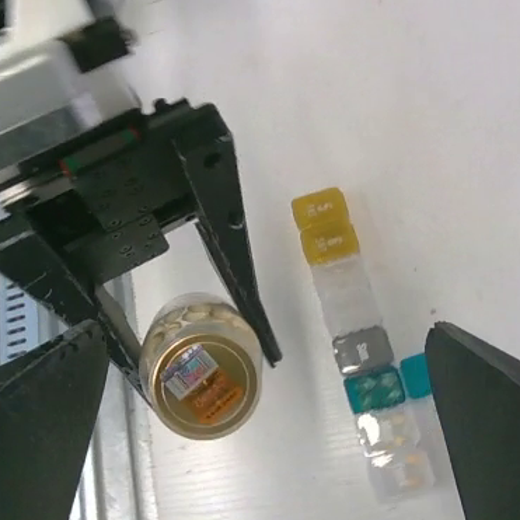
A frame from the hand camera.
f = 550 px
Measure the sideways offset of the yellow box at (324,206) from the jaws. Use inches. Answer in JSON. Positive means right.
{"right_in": 1.6}
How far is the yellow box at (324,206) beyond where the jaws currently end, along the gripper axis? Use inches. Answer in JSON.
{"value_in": 9.0}
